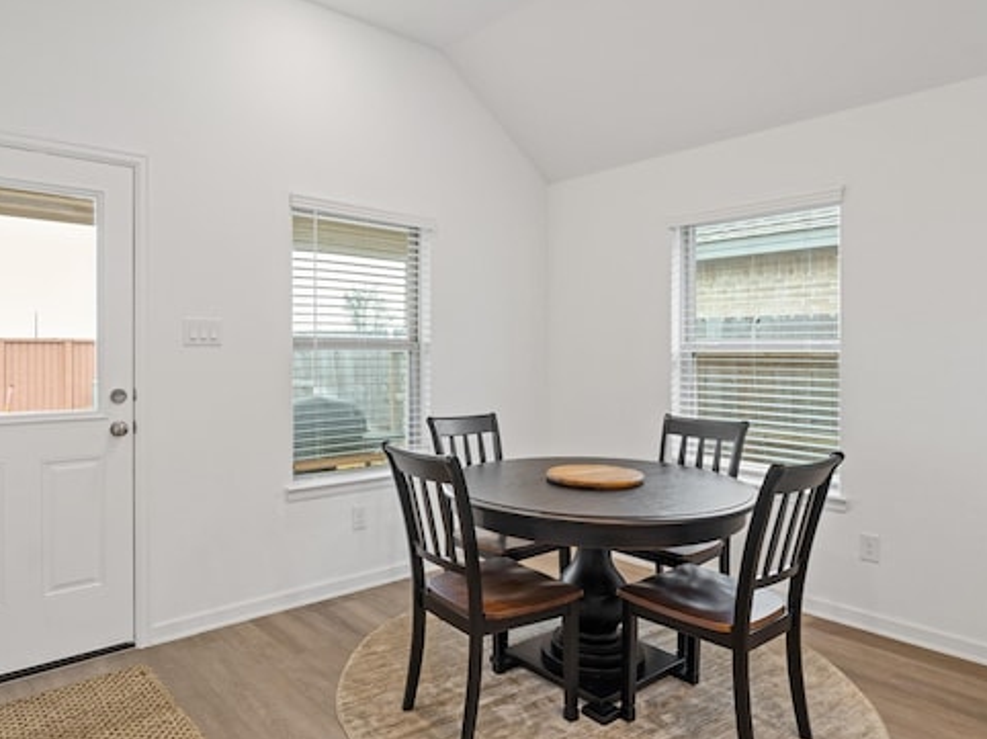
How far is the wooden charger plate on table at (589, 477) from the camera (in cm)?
264.3
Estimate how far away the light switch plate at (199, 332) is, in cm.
319.5
